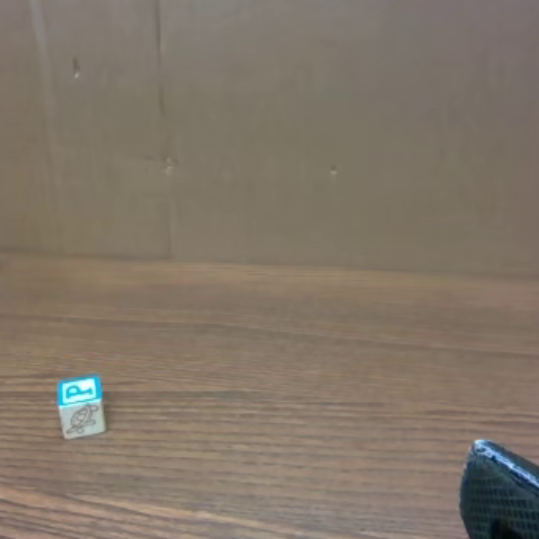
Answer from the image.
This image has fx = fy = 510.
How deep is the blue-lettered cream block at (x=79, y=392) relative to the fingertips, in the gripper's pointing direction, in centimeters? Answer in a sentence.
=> Only counting the approach direction, the blue-lettered cream block at (x=79, y=392) is forward of the fingertip plane by 22.7 cm.
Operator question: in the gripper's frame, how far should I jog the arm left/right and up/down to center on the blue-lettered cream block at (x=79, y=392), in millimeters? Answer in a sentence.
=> The alignment correction needed for the blue-lettered cream block at (x=79, y=392) in the gripper's own frame is 97 mm to the left and 153 mm down.
